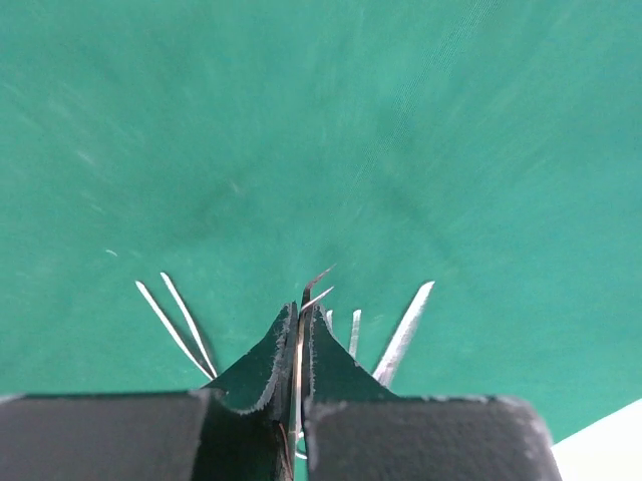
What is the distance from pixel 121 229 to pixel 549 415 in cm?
28.5

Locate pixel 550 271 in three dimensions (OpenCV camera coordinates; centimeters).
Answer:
(11.5, 1.4, 20.1)

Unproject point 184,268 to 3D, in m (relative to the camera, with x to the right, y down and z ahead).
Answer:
(-0.069, 0.012, 0.186)

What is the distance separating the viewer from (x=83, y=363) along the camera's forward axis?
8.36 inches

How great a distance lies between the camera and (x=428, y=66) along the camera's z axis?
0.149 meters

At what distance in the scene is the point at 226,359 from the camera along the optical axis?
0.217 metres

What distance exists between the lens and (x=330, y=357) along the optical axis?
91mm

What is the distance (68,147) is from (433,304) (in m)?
0.182

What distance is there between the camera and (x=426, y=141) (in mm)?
163

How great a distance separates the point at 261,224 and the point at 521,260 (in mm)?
130

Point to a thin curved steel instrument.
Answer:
(307,296)

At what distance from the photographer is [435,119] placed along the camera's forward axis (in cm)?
15.9

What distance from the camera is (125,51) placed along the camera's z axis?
5.50 inches

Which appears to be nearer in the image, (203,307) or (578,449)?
(203,307)

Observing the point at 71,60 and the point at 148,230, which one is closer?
the point at 71,60

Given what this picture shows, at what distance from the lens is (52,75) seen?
5.59 inches

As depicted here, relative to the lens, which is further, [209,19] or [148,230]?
[148,230]

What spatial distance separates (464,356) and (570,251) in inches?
3.22
